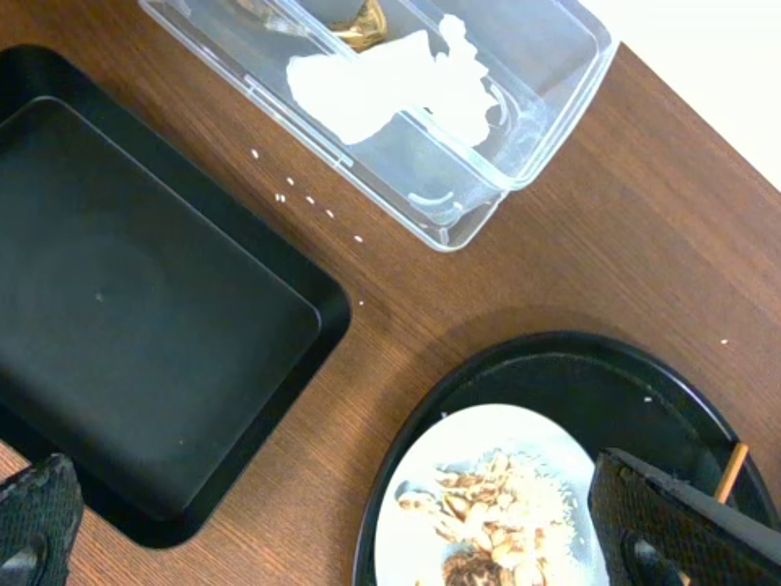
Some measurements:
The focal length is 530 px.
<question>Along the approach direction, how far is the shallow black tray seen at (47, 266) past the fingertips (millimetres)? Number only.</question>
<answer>232</answer>
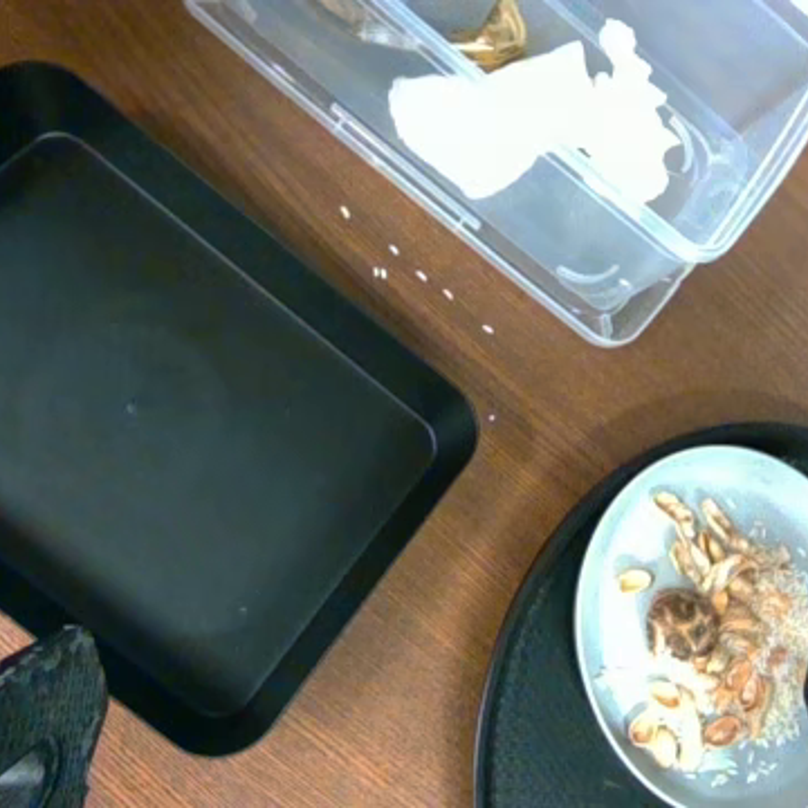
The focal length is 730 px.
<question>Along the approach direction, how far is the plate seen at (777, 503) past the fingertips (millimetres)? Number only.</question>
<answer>269</answer>
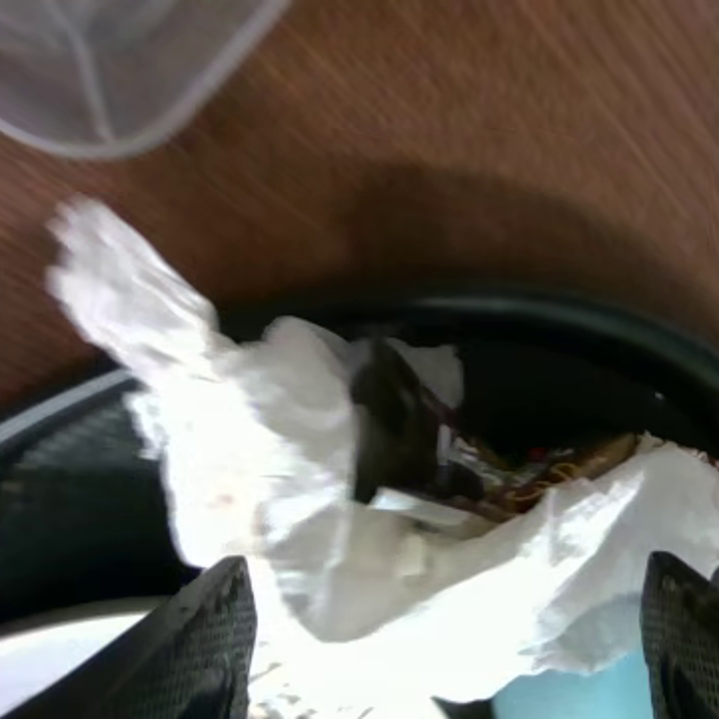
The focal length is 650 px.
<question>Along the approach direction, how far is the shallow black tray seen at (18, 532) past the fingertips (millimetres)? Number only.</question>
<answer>33</answer>
